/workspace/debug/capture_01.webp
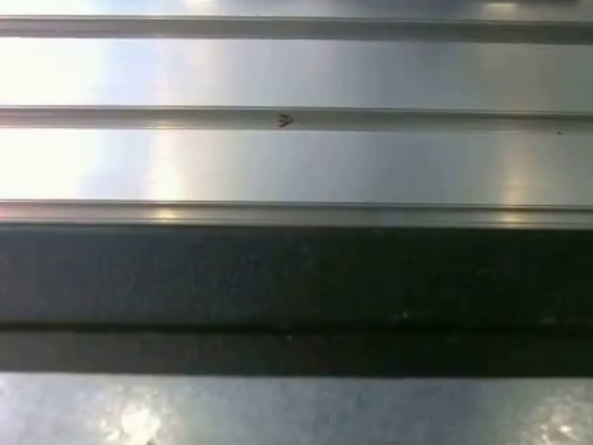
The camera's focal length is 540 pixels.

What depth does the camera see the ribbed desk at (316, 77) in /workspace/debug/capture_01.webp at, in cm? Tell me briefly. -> Around 23.4 cm.
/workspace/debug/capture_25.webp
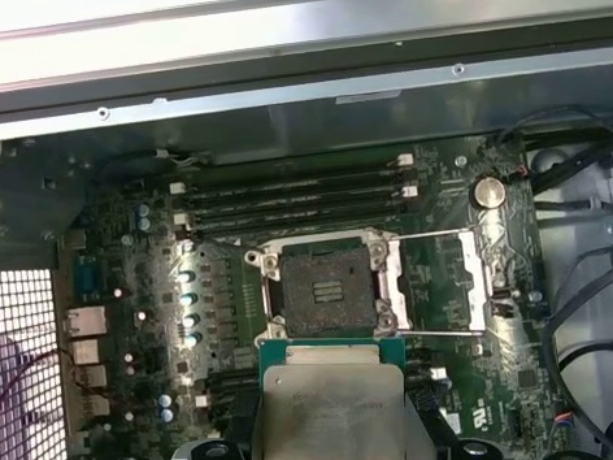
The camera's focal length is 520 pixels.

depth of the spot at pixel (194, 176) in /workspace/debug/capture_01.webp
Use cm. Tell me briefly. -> It's about 22.8 cm away.
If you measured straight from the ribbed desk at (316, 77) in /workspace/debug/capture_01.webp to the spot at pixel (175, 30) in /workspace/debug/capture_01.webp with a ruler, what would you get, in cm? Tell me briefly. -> Around 6.3 cm.
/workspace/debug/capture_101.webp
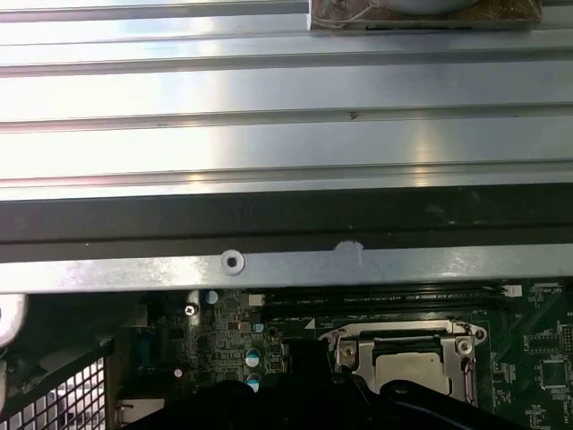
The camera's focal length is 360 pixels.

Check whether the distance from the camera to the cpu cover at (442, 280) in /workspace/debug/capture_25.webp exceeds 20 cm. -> Yes
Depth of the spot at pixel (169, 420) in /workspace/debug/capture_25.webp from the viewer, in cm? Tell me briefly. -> Approximately 32.9 cm.
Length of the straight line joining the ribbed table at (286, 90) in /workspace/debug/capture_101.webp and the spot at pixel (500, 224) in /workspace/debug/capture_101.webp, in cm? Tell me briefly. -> My estimate is 20.6 cm.
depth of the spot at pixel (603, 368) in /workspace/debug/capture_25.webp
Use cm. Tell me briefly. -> Estimated at 34.9 cm.
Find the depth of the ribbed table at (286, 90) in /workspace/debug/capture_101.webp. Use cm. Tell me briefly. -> The depth is 24.9 cm.
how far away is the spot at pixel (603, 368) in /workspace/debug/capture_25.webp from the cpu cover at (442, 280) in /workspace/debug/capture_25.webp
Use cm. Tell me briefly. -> Just about 12.7 cm.
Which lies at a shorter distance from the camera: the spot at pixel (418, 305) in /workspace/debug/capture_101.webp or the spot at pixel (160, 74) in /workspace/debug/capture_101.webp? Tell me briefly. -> It's the spot at pixel (418, 305) in /workspace/debug/capture_101.webp.
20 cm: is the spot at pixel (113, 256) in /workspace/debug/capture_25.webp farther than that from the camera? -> Yes
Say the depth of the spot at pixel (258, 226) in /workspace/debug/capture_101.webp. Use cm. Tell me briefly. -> About 6.9 cm from the camera.
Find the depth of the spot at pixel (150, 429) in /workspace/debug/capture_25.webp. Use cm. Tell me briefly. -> Around 33.6 cm.
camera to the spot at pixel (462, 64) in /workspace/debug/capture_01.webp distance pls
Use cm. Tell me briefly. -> Around 23.3 cm.
